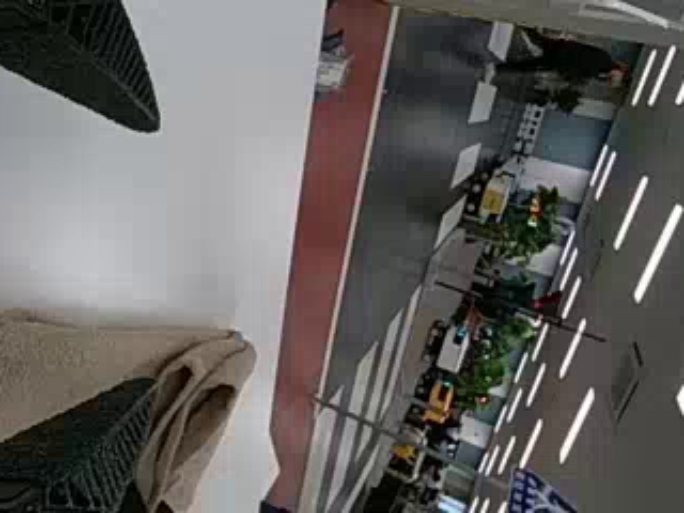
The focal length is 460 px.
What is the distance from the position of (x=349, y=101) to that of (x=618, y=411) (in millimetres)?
4501

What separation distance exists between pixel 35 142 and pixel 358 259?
128.81 inches

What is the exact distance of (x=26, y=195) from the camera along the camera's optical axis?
0.250 metres

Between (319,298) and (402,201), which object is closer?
(319,298)

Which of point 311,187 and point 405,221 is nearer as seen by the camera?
point 311,187

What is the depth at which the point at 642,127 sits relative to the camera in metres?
8.686

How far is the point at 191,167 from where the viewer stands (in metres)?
0.359

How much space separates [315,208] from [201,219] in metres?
2.312

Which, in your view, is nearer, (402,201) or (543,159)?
(402,201)

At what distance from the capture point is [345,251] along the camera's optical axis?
10.618ft

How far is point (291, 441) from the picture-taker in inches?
139.98

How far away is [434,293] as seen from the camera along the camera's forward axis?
23.822 ft

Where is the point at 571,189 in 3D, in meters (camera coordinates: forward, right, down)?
(10.212, 5.117, -1.502)

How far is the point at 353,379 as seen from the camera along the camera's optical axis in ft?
14.551

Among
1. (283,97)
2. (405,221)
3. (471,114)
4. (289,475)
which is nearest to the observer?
(283,97)

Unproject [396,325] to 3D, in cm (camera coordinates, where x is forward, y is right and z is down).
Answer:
(546.1, 64.1, 81.9)

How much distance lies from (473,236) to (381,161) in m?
5.259

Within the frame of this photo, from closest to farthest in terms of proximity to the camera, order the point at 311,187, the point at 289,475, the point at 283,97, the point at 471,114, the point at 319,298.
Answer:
the point at 283,97, the point at 311,187, the point at 319,298, the point at 289,475, the point at 471,114

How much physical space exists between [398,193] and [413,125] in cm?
57.6

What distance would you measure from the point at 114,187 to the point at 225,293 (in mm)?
181

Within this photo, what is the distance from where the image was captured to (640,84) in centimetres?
1000.4

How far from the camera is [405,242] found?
4.664 metres

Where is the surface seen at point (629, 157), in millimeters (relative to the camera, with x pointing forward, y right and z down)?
(9261, 5835, -2020)
